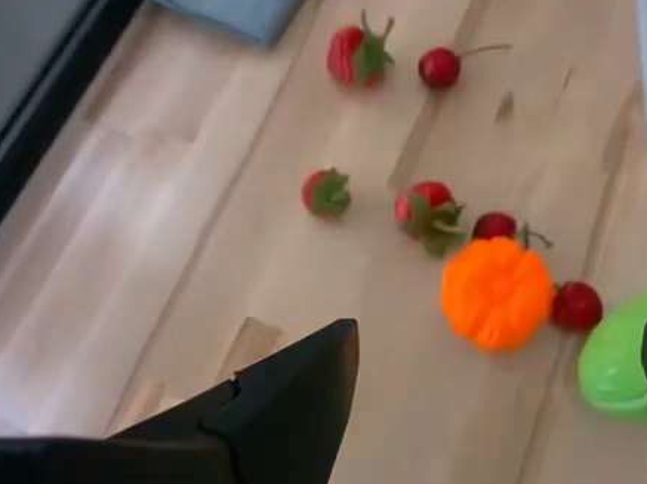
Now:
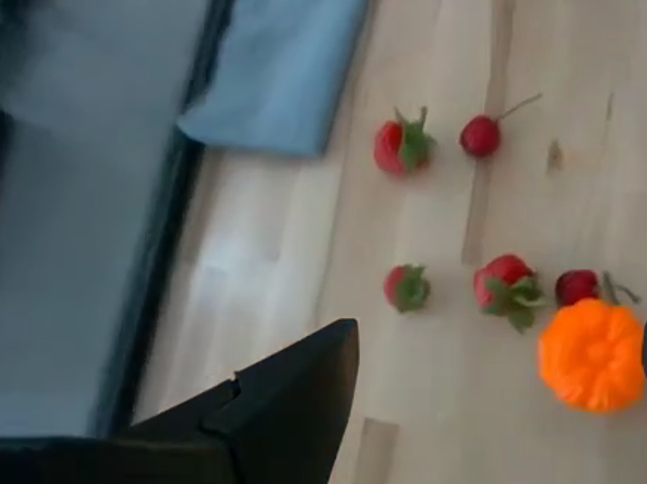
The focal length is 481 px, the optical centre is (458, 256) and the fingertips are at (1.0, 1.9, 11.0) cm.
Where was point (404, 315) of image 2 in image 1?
[316, 219]
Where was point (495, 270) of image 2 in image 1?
[420, 189]
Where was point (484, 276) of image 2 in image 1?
[409, 191]
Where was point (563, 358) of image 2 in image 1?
[465, 288]
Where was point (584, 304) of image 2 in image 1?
[498, 240]
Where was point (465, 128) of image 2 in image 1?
[426, 54]
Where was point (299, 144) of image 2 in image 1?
[251, 25]
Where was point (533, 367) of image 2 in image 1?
[435, 292]
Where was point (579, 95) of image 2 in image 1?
[544, 57]
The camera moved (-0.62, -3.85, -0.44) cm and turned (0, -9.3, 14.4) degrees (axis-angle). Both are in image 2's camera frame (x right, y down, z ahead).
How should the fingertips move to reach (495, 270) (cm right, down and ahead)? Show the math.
Match in image 1: (420, 189)
Lens distortion: small
With the camera's turn undone = (420, 189) rotated by (0, 9.3, -14.4) degrees = (482, 191)
Disparity in y = 191 - 270 = -79 px
Pixels from centre = 191 - 256 = -65 px
Depth = (focal length * move down - pixels from centre * move ahead) / disparity = (481 * (-3.85) - (-65) * (-0.44)) / (-79) = (-1851.85 - 28.6) / (-79) = -1880.45 / (-79) = 23.8 cm
Right of the camera = (x - centre x) * depth / focal length = (495 - 458) * 23.8 / 481 = 1.8 cm
Down from the camera = (y - centre y) * depth / focal length = (270 - 256) * 23.8 / 481 = 0.7 cm
Offset = (right, down, depth) - fingertips = (1.8, 0.7, 23.8) - (1.0, 1.9, 11.0) = (0.8, -1.2, 12.8) cm
If I closed now, would that point be between the fingertips? no
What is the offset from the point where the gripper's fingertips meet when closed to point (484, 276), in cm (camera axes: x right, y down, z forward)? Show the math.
Match in image 1: (409, 191)
Lens distortion: small
With the camera's turn undone = (409, 191) rotated by (0, 9.3, -14.4) degrees = (472, 196)
Disparity in y = 196 - 276 = -80 px
Pixels from centre = 196 - 256 = -60 px
Depth = (focal length * move down - pixels from centre * move ahead) / disparity = (481 * (-3.85) - (-60) * (-0.44)) / (-80) = (-1851.85 - 26.4) / (-80) = -1878.25 / (-80) = 23.5 cm
Right of the camera = (x - centre x) * depth / focal length = (484 - 458) * 23.5 / 481 = 1.3 cm
Down from the camera = (y - centre y) * depth / focal length = (276 - 256) * 23.5 / 481 = 1.0 cm
Offset = (right, down, depth) - fingertips = (1.3, 1.0, 23.5) - (1.0, 1.9, 11.0) = (0.3, -0.9, 12.5) cm
If I closed now, would that point be between the fingertips? no
